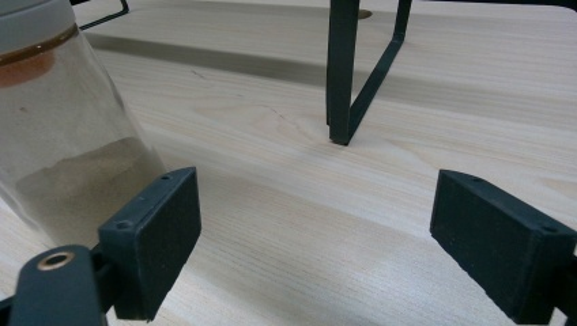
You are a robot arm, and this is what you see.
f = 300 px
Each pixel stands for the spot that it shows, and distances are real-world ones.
measured distance the point at column 19, row 169 to the point at column 287, row 264: 6.6cm
the point at column 404, row 63 z distance from camera: 16.4cm
the point at column 19, row 169 range from camera: 6.5cm
proximity winner the point at column 287, row 264 vs the point at column 512, row 69: The point at column 287, row 264
the point at column 223, row 220 camera depth: 9.2cm
real distance the point at column 223, row 220 to the point at column 404, row 63: 13.4cm
